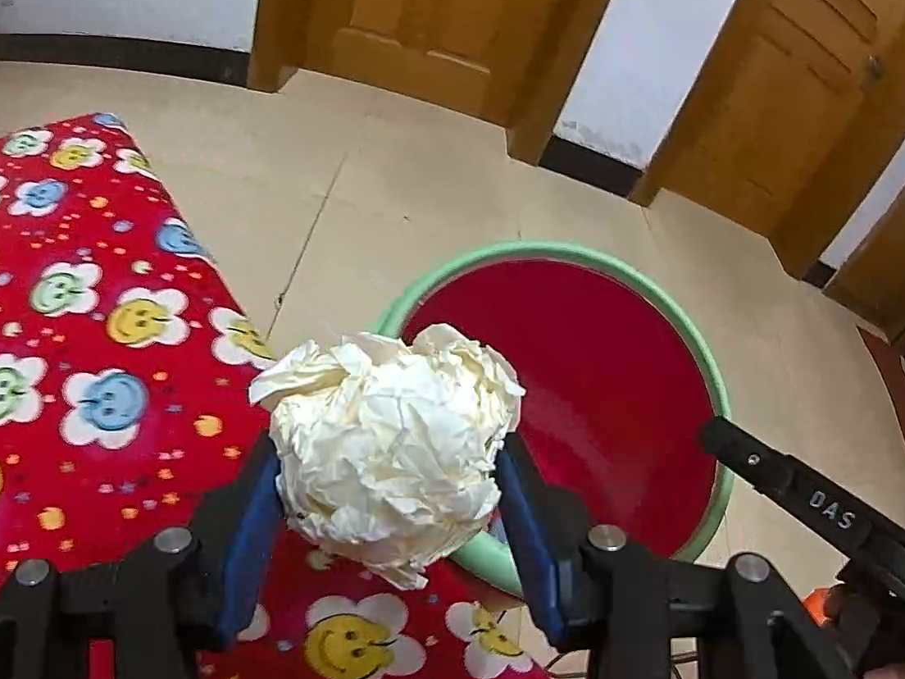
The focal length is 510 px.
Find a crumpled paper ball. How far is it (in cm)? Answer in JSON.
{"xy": [392, 448], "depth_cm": 8.7}
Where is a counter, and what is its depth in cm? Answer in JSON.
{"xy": [19, 346], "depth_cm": 17.9}
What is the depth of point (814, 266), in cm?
154.5
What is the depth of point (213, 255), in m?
0.999
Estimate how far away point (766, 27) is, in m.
1.156
